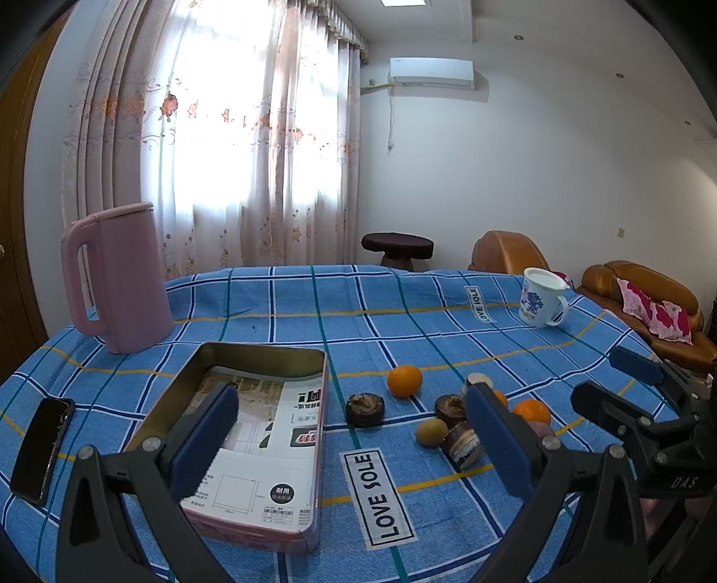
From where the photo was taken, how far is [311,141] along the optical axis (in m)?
1.674

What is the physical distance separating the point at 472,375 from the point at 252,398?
24.4 centimetres

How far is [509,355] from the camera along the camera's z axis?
0.357 m

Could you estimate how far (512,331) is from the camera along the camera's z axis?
43.6 centimetres

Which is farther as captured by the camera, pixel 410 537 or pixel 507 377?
pixel 507 377

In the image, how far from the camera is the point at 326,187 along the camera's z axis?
2.050m

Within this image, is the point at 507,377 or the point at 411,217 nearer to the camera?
the point at 507,377

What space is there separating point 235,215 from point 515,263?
1.462m

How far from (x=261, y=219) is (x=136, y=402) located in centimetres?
129.2

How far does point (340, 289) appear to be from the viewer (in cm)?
48.2

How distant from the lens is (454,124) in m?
2.004

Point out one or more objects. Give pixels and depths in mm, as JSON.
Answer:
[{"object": "tin", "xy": [265, 359], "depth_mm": 296}]

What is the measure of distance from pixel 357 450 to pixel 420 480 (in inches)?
2.46

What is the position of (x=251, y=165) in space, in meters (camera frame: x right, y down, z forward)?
(-0.515, -0.734, 1.226)

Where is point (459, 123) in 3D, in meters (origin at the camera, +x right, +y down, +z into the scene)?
(1.009, -1.702, 1.984)

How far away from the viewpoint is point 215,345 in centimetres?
28.8

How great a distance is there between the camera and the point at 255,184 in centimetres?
127.6

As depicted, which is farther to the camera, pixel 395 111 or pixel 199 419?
pixel 395 111
